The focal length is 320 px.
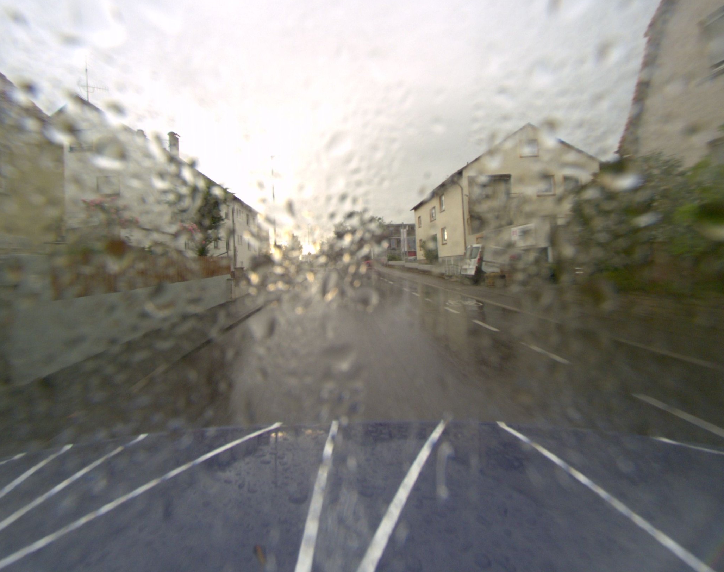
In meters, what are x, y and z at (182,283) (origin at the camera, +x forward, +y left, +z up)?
(7.93, 4.66, 0.09)

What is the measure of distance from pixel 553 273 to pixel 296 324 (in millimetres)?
11019

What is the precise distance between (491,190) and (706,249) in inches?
786

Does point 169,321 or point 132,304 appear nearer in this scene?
point 132,304

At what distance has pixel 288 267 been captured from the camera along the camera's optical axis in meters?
24.9

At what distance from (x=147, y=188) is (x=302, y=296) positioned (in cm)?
1219

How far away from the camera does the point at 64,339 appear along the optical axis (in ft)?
14.4

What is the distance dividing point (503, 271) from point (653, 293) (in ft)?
22.0

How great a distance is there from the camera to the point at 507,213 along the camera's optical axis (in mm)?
22419

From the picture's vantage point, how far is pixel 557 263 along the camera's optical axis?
1414 cm

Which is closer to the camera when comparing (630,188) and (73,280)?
(73,280)

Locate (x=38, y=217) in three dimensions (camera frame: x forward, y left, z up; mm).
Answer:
(8453, 9433, 1977)

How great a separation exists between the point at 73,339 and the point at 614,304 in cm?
1054

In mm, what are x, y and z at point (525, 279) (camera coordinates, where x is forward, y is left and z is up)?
(13743, -6626, 304)

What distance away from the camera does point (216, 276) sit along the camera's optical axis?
10150 mm

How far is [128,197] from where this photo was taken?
53.8ft

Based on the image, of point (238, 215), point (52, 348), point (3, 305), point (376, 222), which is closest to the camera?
point (3, 305)

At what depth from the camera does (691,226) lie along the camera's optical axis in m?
5.59

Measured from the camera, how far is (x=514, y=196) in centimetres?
2297

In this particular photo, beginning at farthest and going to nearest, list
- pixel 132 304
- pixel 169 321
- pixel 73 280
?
pixel 169 321 > pixel 132 304 > pixel 73 280

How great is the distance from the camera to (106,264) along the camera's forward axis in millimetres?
5206

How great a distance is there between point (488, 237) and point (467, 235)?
14.9 feet

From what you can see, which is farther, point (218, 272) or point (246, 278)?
point (246, 278)
